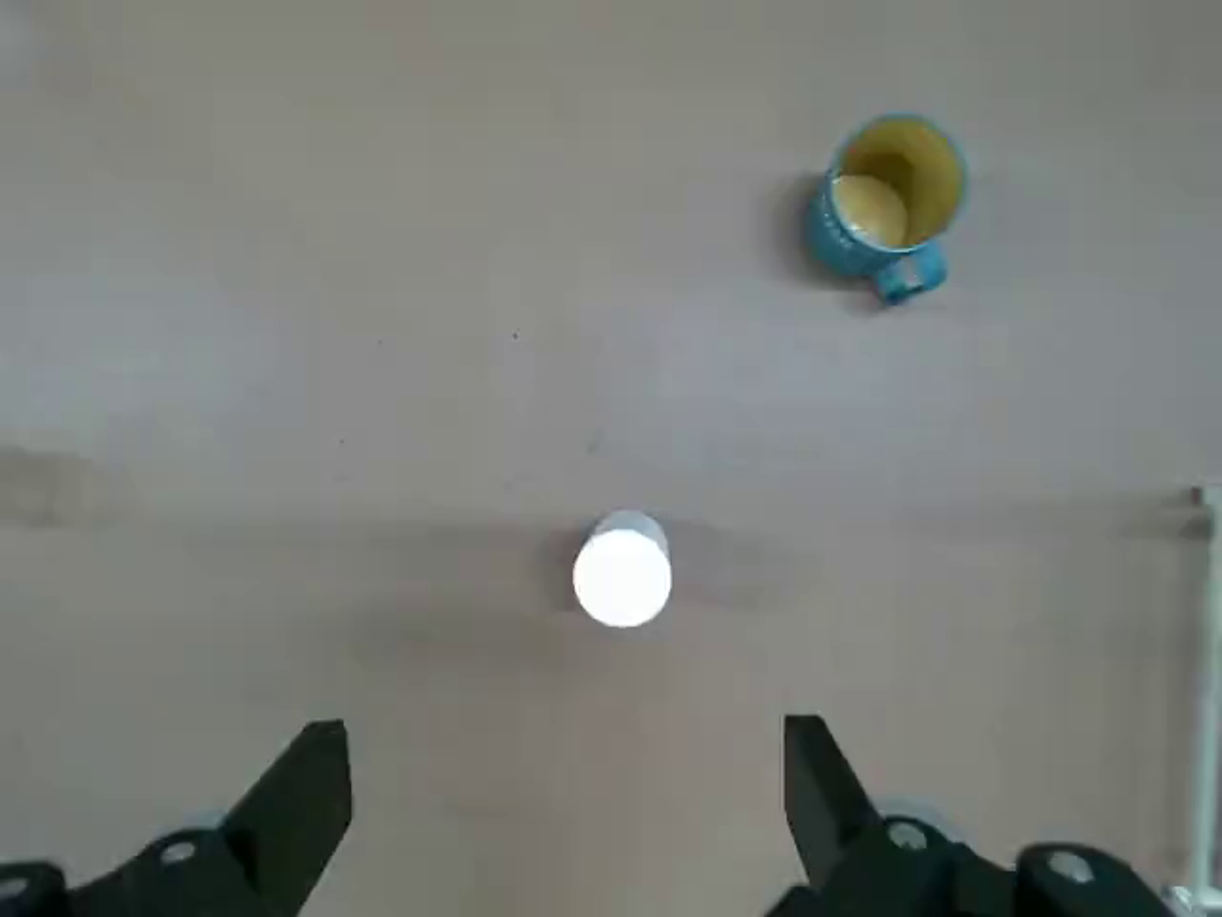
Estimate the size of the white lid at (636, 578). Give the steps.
Physical span: about 5.7 cm
Opposite edges: (573, 578), (671, 578)
Span in the image = 671 - 573 = 98 px
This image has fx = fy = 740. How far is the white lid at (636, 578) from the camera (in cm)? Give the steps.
Depth = focal length * physical span / span in the image = 740 * 5.7 / 98 = 43.0 cm
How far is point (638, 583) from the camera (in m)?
0.429
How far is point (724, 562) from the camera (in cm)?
56.0
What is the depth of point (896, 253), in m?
0.476
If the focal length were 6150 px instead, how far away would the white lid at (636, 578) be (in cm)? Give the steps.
Depth = focal length * physical span / span in the image = 6150 * 5.7 / 98 = 357.7 cm
